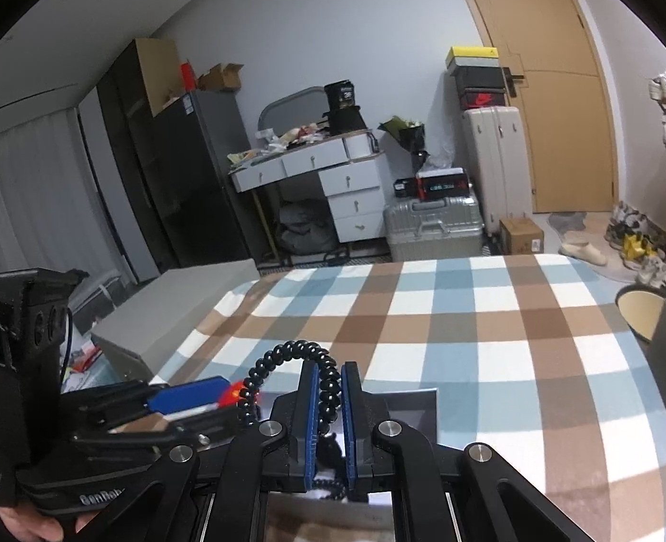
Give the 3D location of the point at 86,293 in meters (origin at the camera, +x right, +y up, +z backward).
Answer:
(-1.438, -0.096, -1.267)

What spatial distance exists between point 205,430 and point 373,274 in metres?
0.45

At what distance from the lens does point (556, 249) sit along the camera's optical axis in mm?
1207

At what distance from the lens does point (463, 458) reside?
0.06 metres

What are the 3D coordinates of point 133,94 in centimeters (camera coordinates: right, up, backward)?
(-169.4, 156.8, -174.4)

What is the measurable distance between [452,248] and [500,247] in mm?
300

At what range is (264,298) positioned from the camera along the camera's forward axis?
0.57 metres

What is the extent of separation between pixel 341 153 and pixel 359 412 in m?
1.60

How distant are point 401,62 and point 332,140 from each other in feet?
2.60

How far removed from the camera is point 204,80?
1.81 m

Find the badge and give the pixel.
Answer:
(234, 394)

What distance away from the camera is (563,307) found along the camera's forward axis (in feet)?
1.00

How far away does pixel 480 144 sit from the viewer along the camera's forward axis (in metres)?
1.22

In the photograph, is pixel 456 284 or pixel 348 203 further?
pixel 348 203

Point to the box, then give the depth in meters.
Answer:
(413, 411), 0.215 meters

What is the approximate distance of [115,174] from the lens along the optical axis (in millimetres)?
2204

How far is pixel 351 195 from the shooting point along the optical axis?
1.65 meters

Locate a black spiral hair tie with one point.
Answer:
(284,359)

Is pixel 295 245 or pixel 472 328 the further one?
pixel 295 245

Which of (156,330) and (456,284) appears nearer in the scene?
(456,284)
